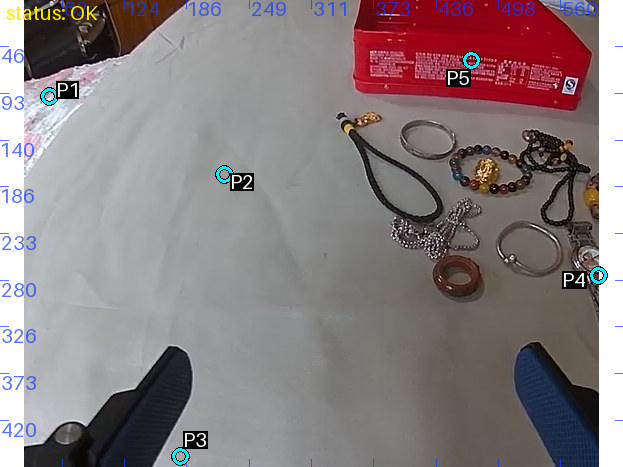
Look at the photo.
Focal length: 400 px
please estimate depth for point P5 0.336 m
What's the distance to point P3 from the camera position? 0.178 m
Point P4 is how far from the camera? 0.211 m
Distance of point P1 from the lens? 1.365 m
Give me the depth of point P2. 0.322 m
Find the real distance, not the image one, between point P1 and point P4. 1.857 m
